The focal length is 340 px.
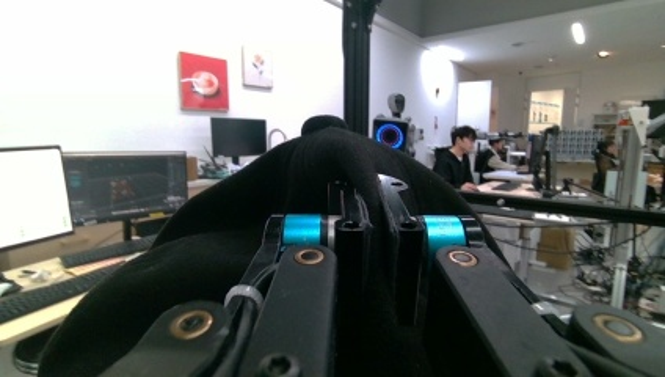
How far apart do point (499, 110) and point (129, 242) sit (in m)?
5.897

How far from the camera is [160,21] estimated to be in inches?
104.26

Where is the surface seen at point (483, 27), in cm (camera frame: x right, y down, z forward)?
(235.0, -250.1, 525.9)

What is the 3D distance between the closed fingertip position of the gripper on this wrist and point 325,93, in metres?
4.200

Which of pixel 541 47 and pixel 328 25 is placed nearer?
pixel 328 25

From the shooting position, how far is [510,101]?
5.828 m

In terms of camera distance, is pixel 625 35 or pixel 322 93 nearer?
pixel 322 93

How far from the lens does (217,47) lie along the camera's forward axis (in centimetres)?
303.4

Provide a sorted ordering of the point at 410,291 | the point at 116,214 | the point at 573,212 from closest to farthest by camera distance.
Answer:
the point at 410,291 → the point at 573,212 → the point at 116,214

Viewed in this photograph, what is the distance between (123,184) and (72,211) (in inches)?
8.79

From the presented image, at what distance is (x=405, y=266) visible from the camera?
85 mm

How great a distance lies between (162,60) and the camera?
2686 mm

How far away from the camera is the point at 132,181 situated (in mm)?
1612

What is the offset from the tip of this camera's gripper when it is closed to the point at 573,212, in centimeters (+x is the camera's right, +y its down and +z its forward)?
(71.0, 6.5, 89.7)

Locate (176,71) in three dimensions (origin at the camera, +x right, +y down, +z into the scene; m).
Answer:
(-1.281, -0.958, 2.778)

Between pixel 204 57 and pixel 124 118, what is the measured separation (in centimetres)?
87.6

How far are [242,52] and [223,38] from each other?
213mm

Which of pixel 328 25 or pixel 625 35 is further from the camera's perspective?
pixel 625 35

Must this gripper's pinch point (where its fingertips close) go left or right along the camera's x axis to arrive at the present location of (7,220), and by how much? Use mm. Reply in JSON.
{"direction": "left", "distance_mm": 1151}

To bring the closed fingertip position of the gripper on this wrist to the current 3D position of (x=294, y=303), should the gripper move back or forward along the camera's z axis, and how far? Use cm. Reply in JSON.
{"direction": "back", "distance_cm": 5.5}

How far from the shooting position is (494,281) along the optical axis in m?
0.065

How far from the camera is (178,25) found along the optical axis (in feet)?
9.040

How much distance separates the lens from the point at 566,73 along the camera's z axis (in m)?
5.541

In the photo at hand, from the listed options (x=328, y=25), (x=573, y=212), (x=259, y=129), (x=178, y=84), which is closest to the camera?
(x=573, y=212)

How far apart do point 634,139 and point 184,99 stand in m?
3.179

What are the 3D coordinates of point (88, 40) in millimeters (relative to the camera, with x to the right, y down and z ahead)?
(-1668, -1013, 2307)

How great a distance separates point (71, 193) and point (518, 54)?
20.861ft
